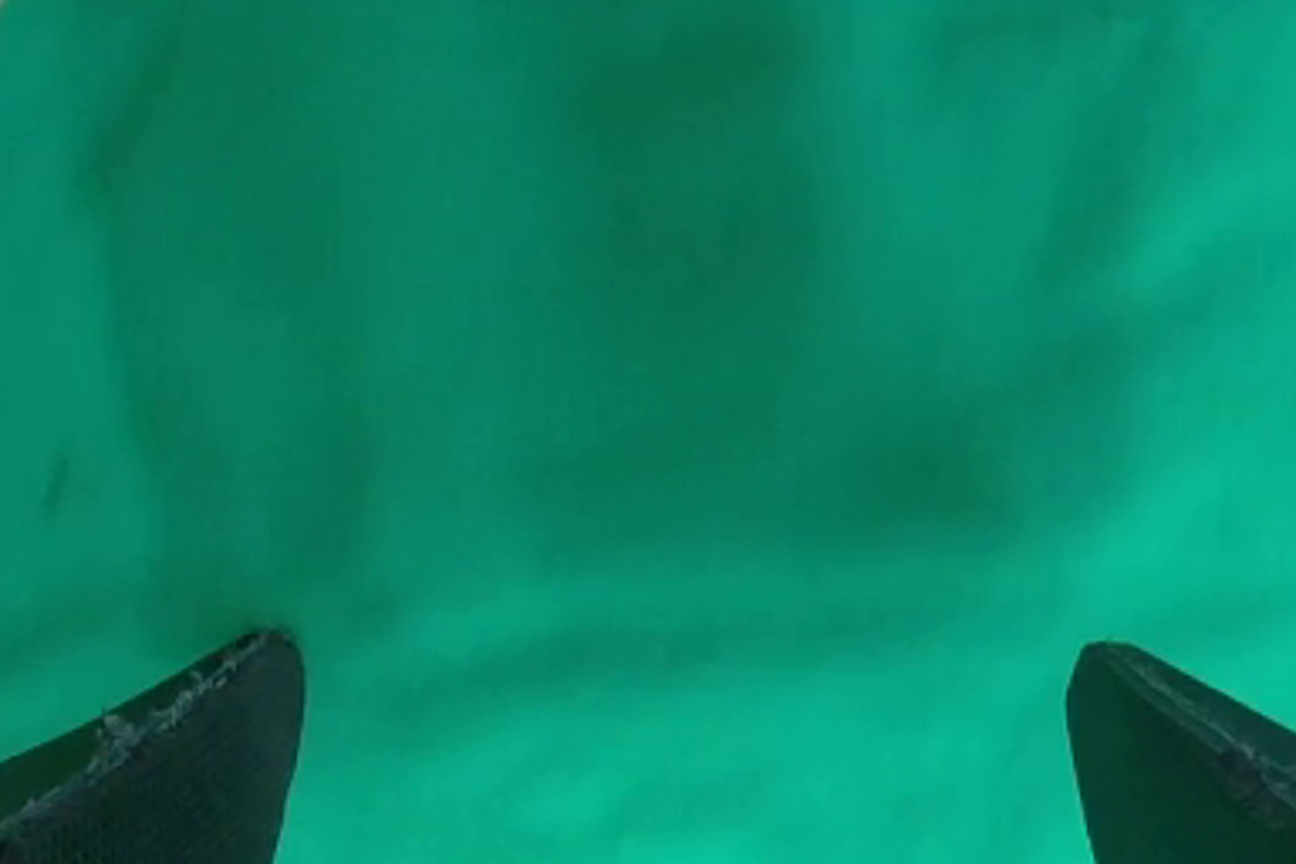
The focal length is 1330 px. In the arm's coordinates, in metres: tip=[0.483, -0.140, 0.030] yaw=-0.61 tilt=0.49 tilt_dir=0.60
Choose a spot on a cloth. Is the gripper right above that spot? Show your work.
Cloth: pixel (710, 227)
Where the gripper would land: (675, 611)
Gap right in the image ≈ 0.004 m
Gap up in the image ≈ 0.047 m
Image right, in the arm's axes = (cos(yaw), sin(yaw)) = (cos(-0.61), sin(-0.61)) = (0.820, -0.573)
Image up, in the arm's axes = (-sin(yaw), cos(yaw)) = (0.573, 0.820)
Move = gap right * image right + gap up * image up = 0.004 * (0.820, -0.573) + 0.047 * (0.573, 0.820) = (0.030, 0.036) m
Target = tip + move = (0.483, -0.140) + (0.030, 0.036) = (0.513, -0.104) m
Distance to move = sqrt(0.030^2 + 0.036^2) = 0.047 m
Lined up (within 0.02 m)? 0.047 >= 0.02, so no
